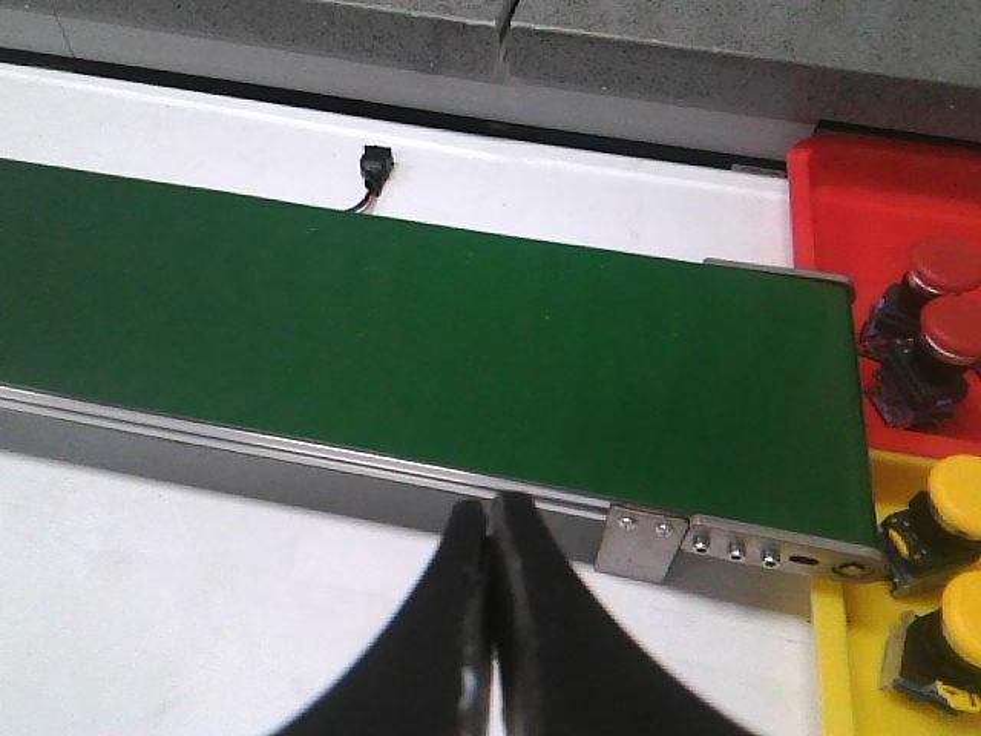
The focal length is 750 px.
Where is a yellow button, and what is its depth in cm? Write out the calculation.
Pixel: (955, 476)
Endpoints: (954, 456), (954, 529)
Span in the image = 529 - 456 = 73 px
True span ≈ 3.2 cm
Distance = focal length * true span / span in the image = 750 * 3.2 / 73 = 32.9 cm
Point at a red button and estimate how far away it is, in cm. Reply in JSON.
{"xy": [944, 264], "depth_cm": 38.7}
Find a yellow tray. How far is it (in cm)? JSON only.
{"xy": [853, 614], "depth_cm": 35.4}
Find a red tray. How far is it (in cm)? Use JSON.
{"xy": [866, 195], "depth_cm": 52.7}
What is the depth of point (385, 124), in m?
0.583
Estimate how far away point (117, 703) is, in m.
0.336
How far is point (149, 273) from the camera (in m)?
0.394
